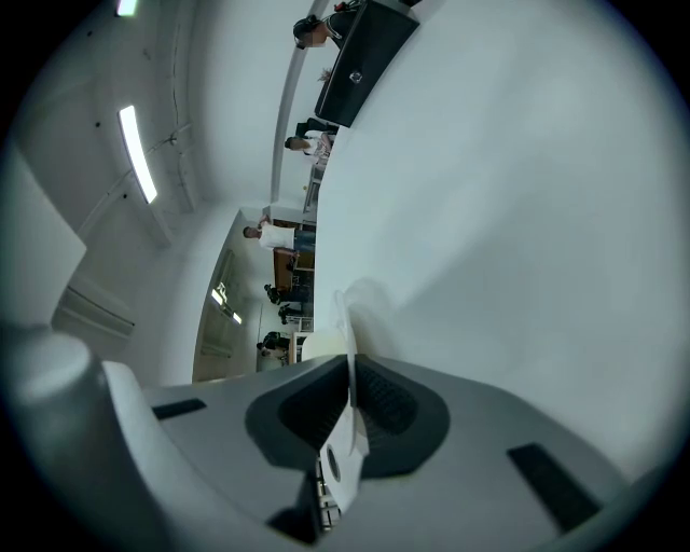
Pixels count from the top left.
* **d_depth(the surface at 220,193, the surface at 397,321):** 7.8 feet.
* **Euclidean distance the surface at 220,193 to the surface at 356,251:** 12.4 feet.
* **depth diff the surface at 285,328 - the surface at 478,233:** 14.8 feet.
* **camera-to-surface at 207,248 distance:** 7.2 feet.
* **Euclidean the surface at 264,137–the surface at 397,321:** 10.3 feet.
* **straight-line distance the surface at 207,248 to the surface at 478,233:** 10.7 feet.
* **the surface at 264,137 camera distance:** 6.2 feet.
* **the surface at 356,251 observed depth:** 0.6 feet.
